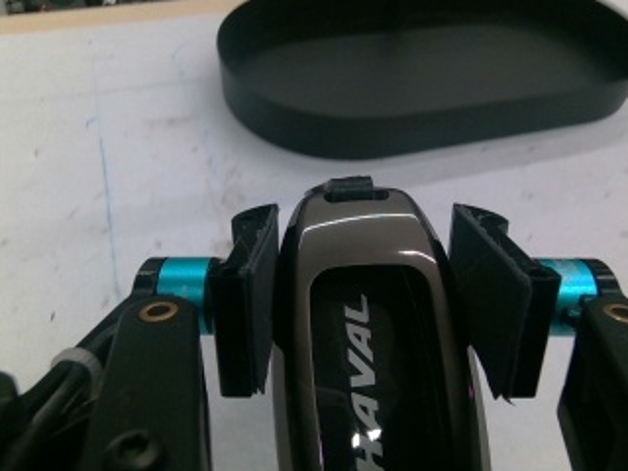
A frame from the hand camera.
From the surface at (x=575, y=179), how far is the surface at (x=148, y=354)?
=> Around 25.2 cm, point to point.
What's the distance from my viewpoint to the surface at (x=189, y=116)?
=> About 25.7 cm.
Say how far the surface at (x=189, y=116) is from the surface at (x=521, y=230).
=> Around 19.8 cm, point to point.
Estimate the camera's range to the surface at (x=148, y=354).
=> The camera is 6.3 cm from the surface at (x=148, y=354).
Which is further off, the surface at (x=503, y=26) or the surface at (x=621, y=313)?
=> That's the surface at (x=503, y=26).
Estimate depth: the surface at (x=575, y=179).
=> Roughly 23.8 cm from the viewpoint.
